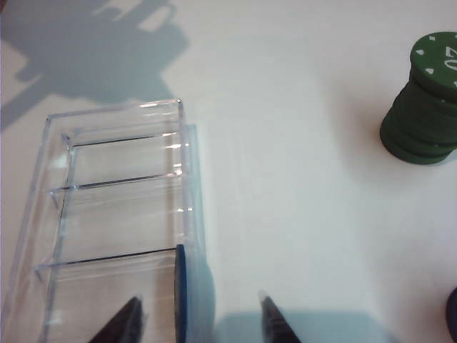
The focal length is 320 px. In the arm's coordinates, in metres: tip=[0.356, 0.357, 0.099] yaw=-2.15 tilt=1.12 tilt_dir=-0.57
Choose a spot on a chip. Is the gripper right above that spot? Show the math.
Chip: pixel (182, 301)
Going straight down, the gripper lands at: (214, 323)
Error right in the image ≈ -0.012 m
Error up in the image ≈ 0.005 m
Image right, in the arm's axes = (cos(yaw), sin(yaw)) = (cos(-2.15), sin(-2.15)) = (-0.547, -0.837)
Image up, in the arm's axes = (-sin(yaw), cos(yaw)) = (0.837, -0.547)
Move = error right · image right + error up · image up = -0.012 · (-0.547, -0.837) + 0.005 · (0.837, -0.547) = (0.011, 0.007) m
Target = tip + move = (0.356, 0.357) + (0.011, 0.007) = (0.367, 0.364) m
Distance to move = √(0.011² + 0.007²) = 0.013 m
Lined up (within 0.02 m)? 0.013 < 0.02, so yes
